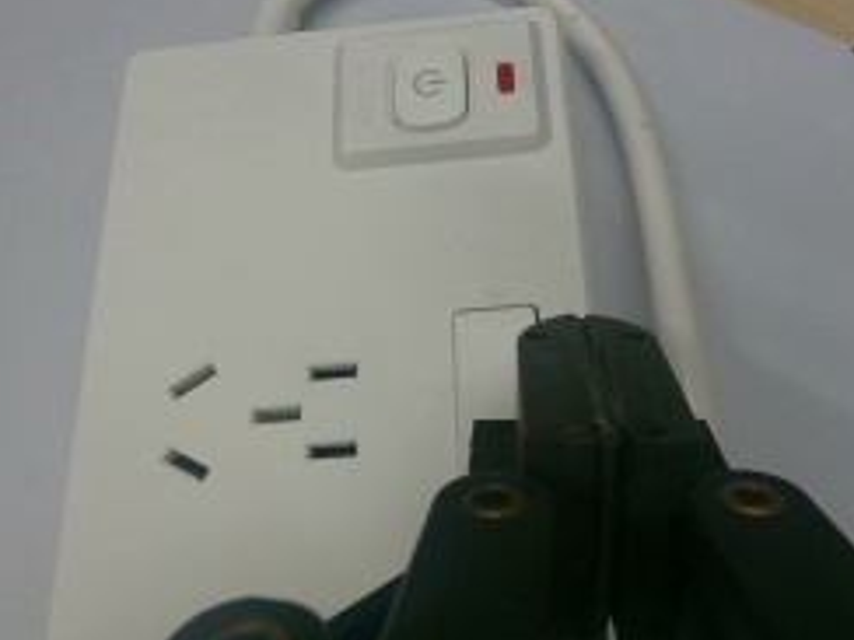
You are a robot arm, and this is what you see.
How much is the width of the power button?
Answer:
It measures about 13 millimetres.
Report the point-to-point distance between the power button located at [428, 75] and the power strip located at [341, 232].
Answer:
Best guess: 33 millimetres.
